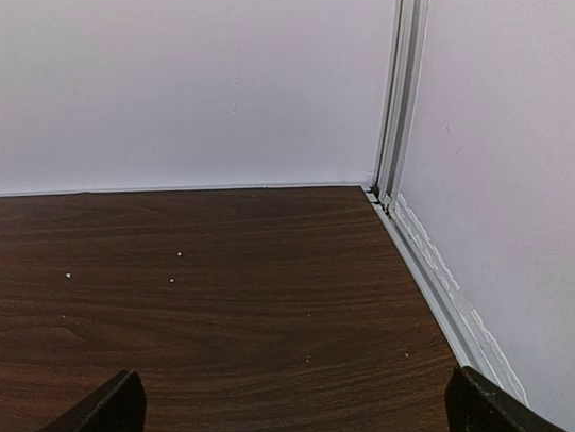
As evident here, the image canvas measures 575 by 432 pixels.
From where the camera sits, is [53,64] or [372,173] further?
[372,173]

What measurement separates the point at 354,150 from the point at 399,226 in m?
0.127

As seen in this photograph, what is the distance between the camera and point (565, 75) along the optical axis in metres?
0.186

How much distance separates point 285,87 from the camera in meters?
0.425

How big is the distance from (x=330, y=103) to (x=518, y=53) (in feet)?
0.818

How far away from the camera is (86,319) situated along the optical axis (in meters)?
0.259

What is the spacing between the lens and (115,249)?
0.338m

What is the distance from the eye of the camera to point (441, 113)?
1.197 ft

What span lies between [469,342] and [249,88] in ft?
1.202

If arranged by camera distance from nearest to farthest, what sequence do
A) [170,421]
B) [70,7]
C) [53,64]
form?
[170,421]
[70,7]
[53,64]

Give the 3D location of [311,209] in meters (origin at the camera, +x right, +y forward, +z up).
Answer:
(0.029, 0.422, 0.008)

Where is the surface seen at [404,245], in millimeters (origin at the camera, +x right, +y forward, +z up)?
(126, 376, -32)

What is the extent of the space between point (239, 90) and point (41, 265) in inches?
11.86

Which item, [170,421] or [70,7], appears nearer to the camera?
[170,421]

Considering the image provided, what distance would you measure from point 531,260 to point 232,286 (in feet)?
0.822

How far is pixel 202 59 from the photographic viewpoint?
394 millimetres

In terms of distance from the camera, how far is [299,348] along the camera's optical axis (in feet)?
0.838

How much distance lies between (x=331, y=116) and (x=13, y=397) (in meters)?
0.449

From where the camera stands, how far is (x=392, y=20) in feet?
1.290

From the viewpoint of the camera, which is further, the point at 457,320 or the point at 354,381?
the point at 457,320

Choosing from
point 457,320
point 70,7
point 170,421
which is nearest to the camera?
point 170,421

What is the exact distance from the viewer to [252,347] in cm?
25.4

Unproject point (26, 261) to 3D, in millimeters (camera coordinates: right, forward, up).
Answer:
(-273, 307, -50)
